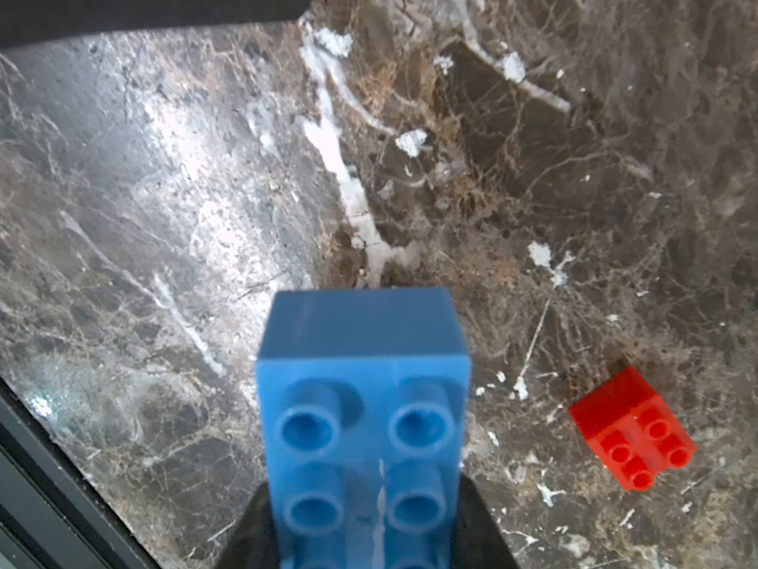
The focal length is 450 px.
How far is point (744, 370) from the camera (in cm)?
18.8
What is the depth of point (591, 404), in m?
0.186
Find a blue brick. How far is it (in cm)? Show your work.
Pixel: (364, 359)
Endpoints: (268, 472), (459, 466)
Size in pixels = √((459 − 268)² + (472 − 466)²) = 191 px
Physical size ≈ 3.1 cm
Depth = focal length × physical size / size in pixels = 450 × 3.1 / 191 = 7.3 cm
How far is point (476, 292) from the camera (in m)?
0.175
